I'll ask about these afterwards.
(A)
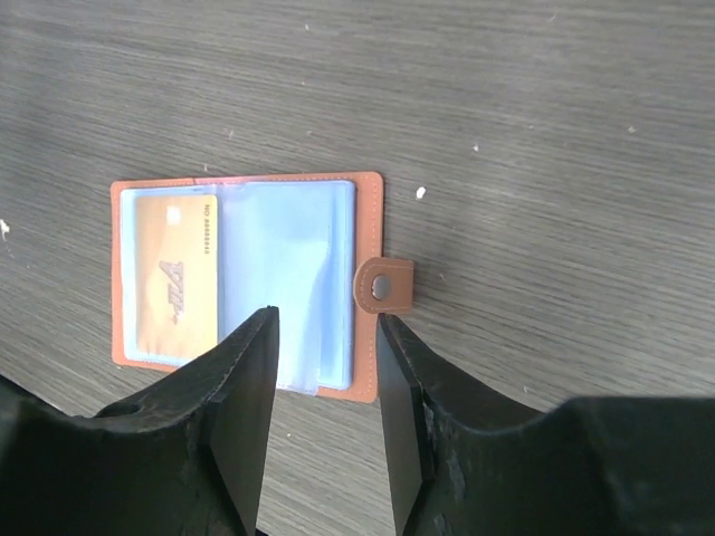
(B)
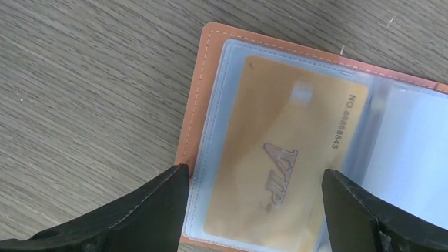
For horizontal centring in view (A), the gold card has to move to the right.
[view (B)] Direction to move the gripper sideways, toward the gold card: right.
